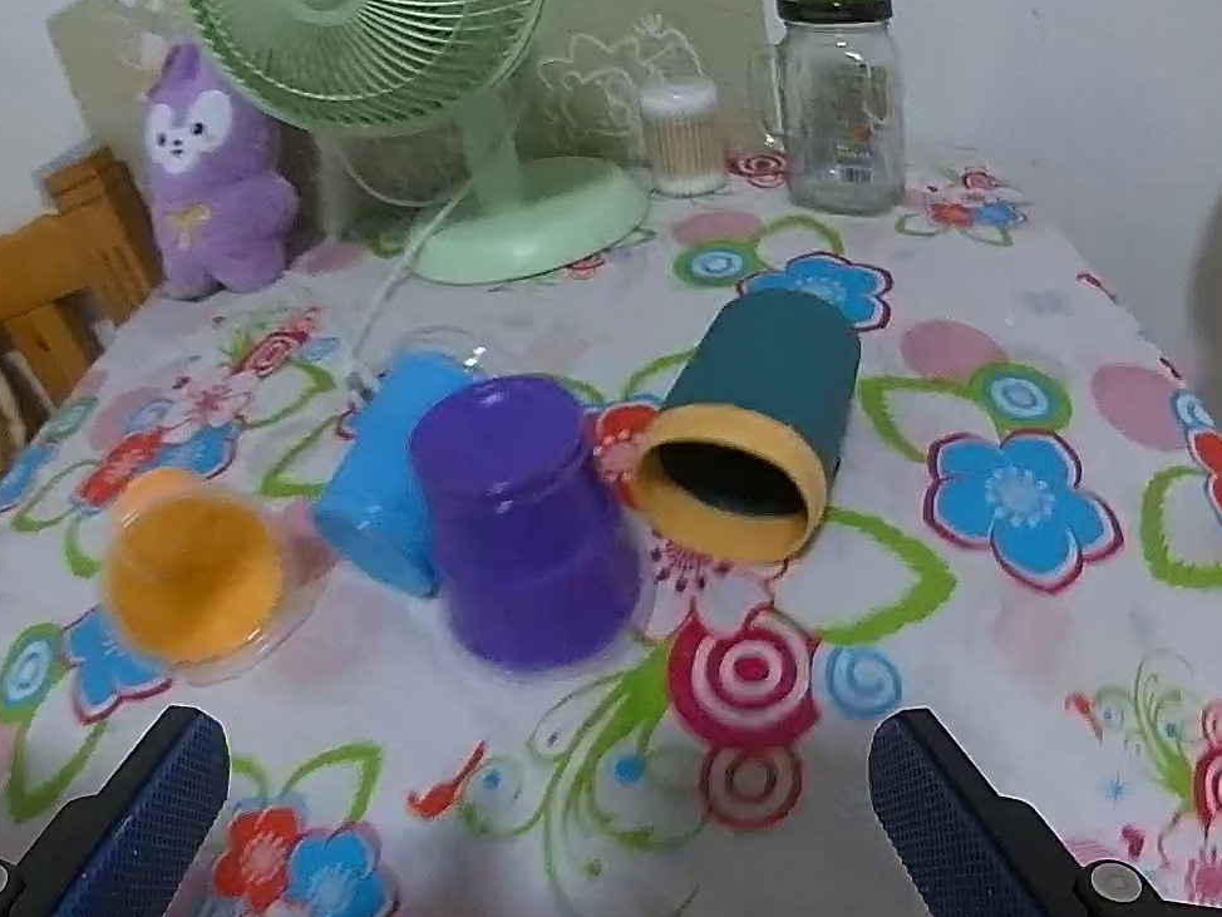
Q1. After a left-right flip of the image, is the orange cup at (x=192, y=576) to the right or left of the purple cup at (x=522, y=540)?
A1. right

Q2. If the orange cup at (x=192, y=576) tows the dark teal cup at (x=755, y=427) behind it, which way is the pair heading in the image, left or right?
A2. left

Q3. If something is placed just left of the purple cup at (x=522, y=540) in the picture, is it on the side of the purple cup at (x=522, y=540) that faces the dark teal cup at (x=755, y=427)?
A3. no

